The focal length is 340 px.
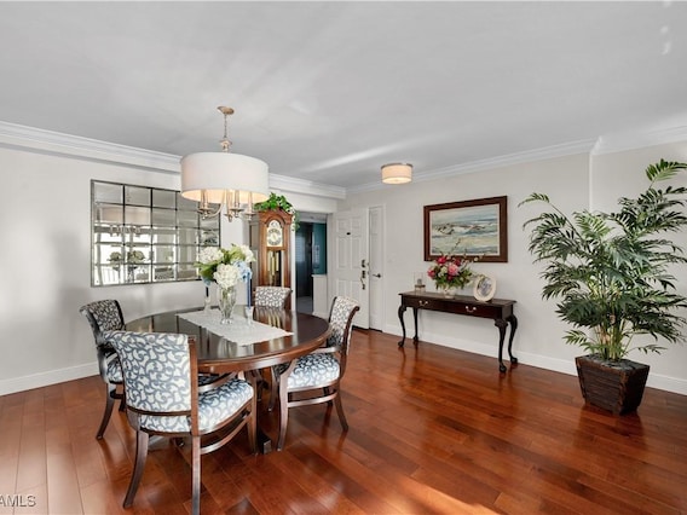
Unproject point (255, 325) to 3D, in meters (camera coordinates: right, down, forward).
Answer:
(-0.64, 0.50, 2.46)

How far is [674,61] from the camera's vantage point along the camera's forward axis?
2.00 meters

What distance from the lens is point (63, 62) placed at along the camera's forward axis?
6.28 ft

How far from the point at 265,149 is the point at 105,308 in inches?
81.4

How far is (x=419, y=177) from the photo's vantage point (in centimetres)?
474

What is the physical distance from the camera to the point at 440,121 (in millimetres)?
2868

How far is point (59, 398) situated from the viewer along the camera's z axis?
9.54 ft

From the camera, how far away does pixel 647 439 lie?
2344 mm

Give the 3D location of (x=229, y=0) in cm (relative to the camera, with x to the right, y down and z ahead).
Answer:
(-50, -112, 147)

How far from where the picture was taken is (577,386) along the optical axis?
324 centimetres

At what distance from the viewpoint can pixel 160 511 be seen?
5.43 ft

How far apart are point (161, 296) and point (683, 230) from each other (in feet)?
17.1

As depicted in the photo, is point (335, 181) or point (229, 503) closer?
point (229, 503)

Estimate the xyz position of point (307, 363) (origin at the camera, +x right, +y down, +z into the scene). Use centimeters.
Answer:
(-25, 75, 240)

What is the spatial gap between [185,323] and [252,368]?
3.27 ft

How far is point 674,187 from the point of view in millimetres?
3080

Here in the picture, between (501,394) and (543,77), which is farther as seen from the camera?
(501,394)

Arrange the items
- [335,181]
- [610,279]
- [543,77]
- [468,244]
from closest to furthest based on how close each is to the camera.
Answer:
[543,77] → [610,279] → [468,244] → [335,181]

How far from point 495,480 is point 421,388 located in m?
1.26

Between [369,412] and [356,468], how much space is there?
0.70 metres

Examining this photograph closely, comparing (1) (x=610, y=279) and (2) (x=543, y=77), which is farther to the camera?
(1) (x=610, y=279)

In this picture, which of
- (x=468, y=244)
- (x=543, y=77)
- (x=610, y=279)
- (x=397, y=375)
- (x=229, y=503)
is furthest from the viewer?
(x=468, y=244)

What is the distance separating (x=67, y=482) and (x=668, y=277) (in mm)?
4482
